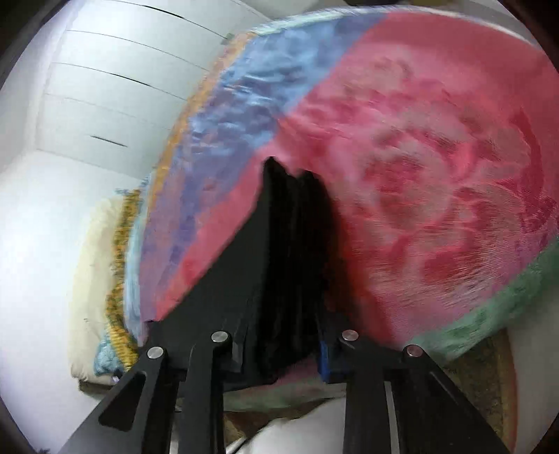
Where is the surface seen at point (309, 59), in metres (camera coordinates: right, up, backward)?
(0.036, 0.234, -0.204)

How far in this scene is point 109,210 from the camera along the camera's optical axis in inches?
57.57

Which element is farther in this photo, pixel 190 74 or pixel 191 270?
pixel 190 74

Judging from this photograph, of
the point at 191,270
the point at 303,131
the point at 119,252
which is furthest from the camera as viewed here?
the point at 119,252

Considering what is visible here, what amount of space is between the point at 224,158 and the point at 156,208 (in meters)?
0.67

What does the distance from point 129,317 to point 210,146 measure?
104.0 centimetres

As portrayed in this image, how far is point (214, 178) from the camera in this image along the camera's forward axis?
337mm

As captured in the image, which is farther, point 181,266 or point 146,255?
point 146,255

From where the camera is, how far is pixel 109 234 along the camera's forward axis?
1344 mm

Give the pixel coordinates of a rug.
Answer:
[489, 384]

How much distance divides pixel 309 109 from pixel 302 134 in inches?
1.21

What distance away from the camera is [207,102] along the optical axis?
0.59 metres

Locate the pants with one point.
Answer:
[293,251]

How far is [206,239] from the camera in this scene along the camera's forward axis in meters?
0.32

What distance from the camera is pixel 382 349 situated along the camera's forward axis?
0.07 m

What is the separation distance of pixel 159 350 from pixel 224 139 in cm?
36.2

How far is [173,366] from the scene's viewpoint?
64 mm

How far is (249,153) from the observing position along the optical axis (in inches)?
10.35

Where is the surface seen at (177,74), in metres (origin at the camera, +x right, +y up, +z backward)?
(-0.988, 1.553, -1.403)
